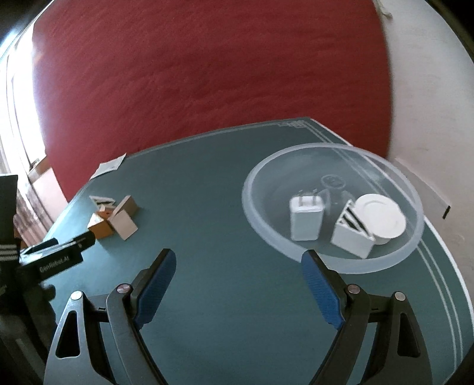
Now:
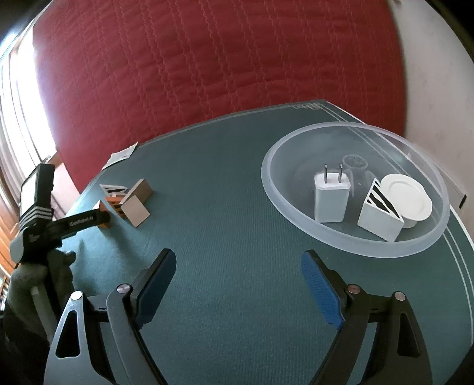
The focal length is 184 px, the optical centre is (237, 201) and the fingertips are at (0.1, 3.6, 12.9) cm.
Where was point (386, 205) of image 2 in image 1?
[358, 225]
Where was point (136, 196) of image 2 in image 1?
[124, 211]
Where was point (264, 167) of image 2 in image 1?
[245, 187]
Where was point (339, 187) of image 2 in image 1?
[313, 210]
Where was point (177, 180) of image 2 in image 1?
[163, 196]
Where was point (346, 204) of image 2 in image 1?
[320, 224]
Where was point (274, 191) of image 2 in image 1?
[253, 211]
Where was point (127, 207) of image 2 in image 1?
[116, 220]
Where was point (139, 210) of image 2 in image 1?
[127, 224]
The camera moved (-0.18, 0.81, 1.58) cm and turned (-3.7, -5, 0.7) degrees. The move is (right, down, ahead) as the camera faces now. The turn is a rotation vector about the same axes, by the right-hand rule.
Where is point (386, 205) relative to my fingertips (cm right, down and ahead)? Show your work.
Match in image 1: (358, 225)
Lens distortion: too large to triangulate
Estimated depth ≈ 11.8 cm
Right of the camera ≈ 12.6 cm
Down from the camera ≈ 0.3 cm
Offset = (right, down, depth) - fingertips = (12.6, 0.3, 11.8) - (0.1, 3.6, 12.9) = (12.5, -3.3, -1.1) cm
Between the fingers? no
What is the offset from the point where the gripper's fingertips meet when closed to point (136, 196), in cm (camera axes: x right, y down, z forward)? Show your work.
Match in image 1: (124, 211)
Lens distortion: too large to triangulate
Estimated depth ≈ 23.5 cm
Right of the camera ≈ -14.6 cm
Down from the camera ≈ -0.7 cm
Offset = (right, down, depth) - fingertips = (-14.6, -0.7, 23.5) - (0.1, 3.6, 12.9) = (-14.7, -4.3, 10.6) cm
Between the fingers? no
